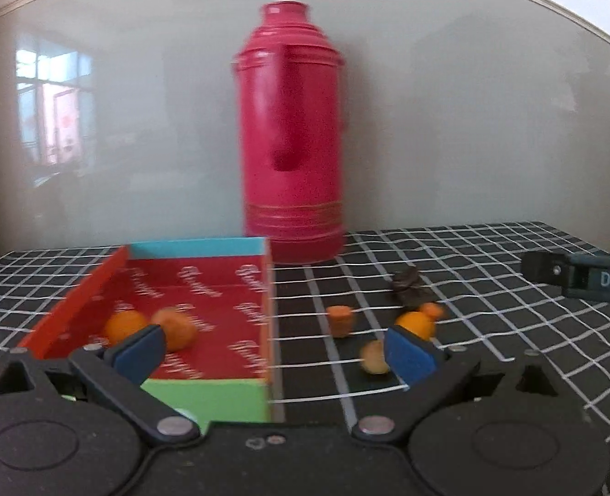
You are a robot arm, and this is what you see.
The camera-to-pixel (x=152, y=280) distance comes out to 14 inches.
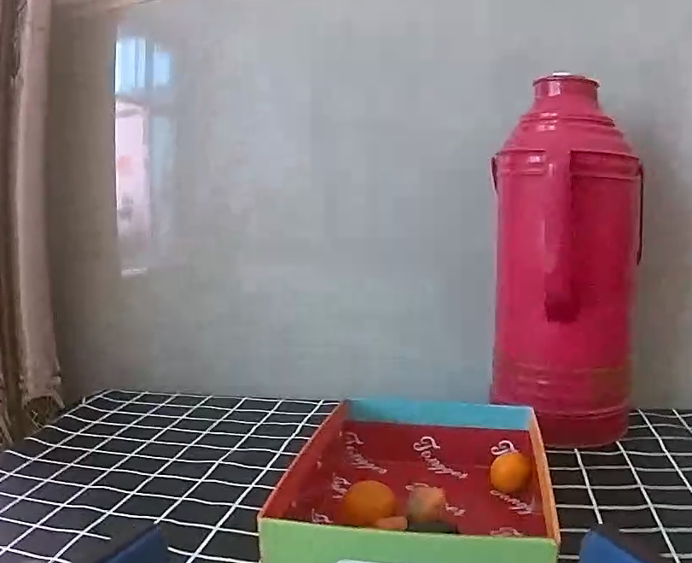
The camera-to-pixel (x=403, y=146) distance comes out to 28 inches.
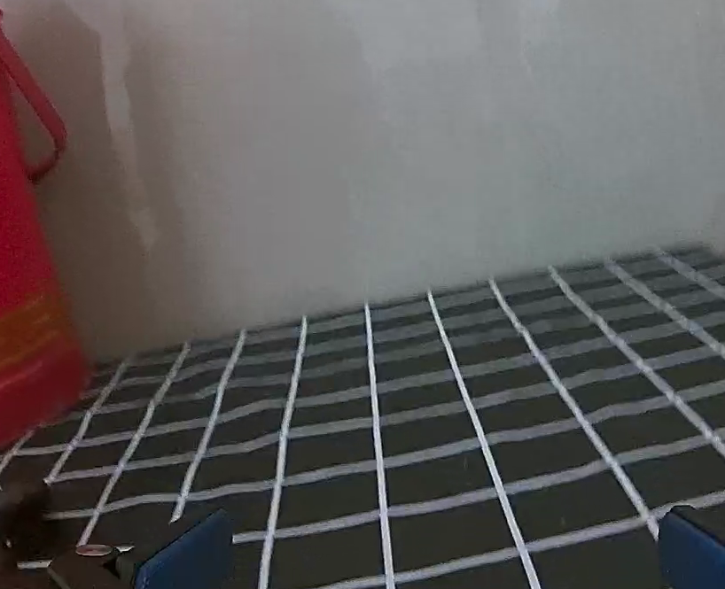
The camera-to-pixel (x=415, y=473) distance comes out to 11 inches.
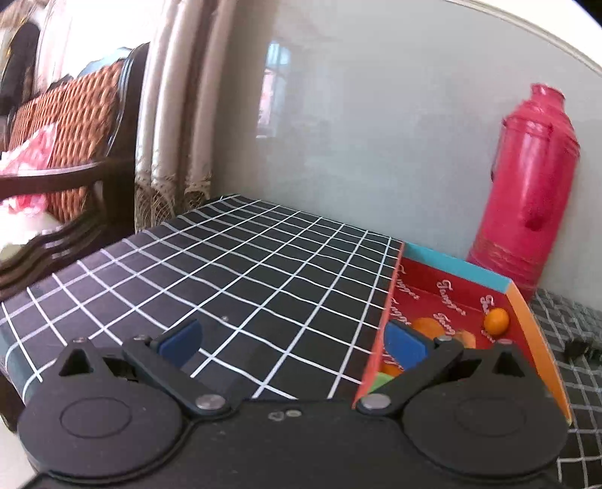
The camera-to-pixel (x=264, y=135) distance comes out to 22 inches.
